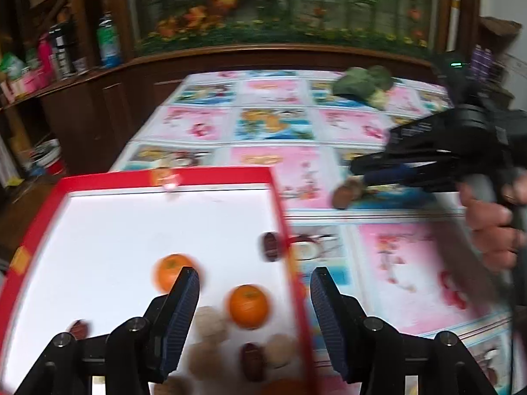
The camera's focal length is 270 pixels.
width (the orange fruit near 249,303) - 0.028 meters.
the orange fruit near 249,303 to the small dark brown round fruit near 251,354 straight line - 0.034 meters.
